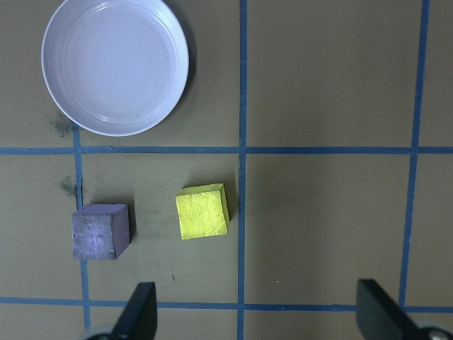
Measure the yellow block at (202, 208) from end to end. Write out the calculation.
Actual span: about 6.6 cm
Opposite edges: (199, 186), (206, 235)
Apparent span = sqrt((206 - 199)^2 + (235 - 186)^2) = 49 px
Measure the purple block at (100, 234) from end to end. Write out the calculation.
Actual span: about 7.8 cm
Opposite edges: (99, 204), (101, 259)
Apparent span = sqrt((101 - 99)^2 + (259 - 204)^2) = 55 px
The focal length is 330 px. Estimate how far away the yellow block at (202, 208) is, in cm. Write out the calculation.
Distance = focal length * actual span / apparent span = 330 * 6.6 / 49 = 44.4 cm
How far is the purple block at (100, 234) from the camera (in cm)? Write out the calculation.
Distance = focal length * actual span / apparent span = 330 * 7.8 / 55 = 46.8 cm
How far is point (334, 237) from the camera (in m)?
0.48
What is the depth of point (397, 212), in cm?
46.9
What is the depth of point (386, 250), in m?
0.48
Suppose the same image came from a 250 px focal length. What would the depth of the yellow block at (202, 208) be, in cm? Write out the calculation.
Distance = focal length * actual span / apparent span = 250 * 6.6 / 49 = 33.7 cm
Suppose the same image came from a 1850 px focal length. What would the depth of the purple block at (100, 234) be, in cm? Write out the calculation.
Distance = focal length * actual span / apparent span = 1850 * 7.8 / 55 = 262.4 cm
